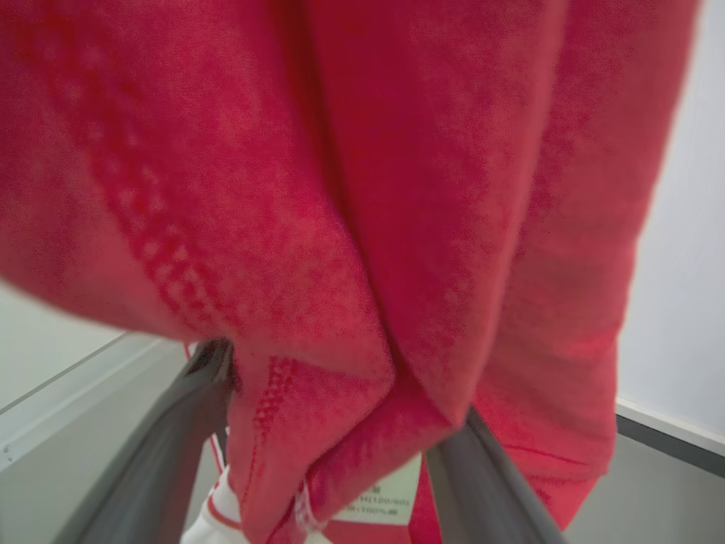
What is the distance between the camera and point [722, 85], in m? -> about 0.402 meters
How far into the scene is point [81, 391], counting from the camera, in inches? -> about 23.9 inches
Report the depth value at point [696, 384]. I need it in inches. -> about 21.5 inches
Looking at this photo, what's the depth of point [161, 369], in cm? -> about 71.3 centimeters
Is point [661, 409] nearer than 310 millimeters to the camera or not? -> no
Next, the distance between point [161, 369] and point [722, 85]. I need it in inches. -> about 36.4 inches
